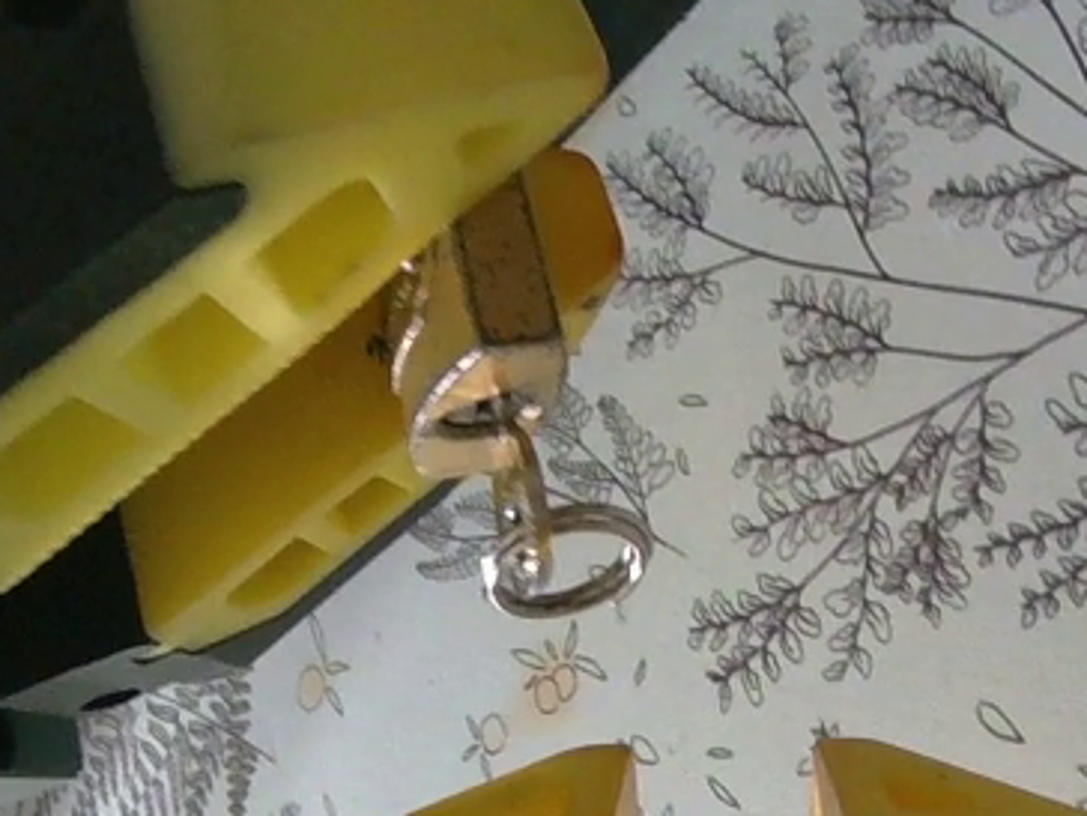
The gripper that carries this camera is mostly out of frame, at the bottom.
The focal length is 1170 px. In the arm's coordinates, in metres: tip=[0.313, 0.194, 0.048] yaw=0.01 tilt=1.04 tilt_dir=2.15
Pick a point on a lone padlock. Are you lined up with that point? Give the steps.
Lone padlock: at (500, 306)
Spot straight below the gripper: (959, 796)
Offset right in the picture ≈ -0.004 m
Offset up in the picture ≈ 0.038 m
Picture right, in the arm's axes = (cos(yaw), sin(yaw)) = (cos(0.01), sin(0.01)) = (1.000, 0.010)
Picture up, in the arm's axes = (-sin(yaw), cos(yaw)) = (-0.010, 1.000)
Move = offset right · picture right + offset up · picture up = -0.004 · (1.000, 0.010) + 0.038 · (-0.010, 1.000) = (-0.004, 0.038) m
New position = tip + move = (0.313, 0.194) + (-0.004, 0.038) = (0.309, 0.232) m
Length of the move = √((-0.004)² + 0.038²) = 0.038 m
Lined up (within 0.02 m)? 0.038 ≥ 0.02, so no
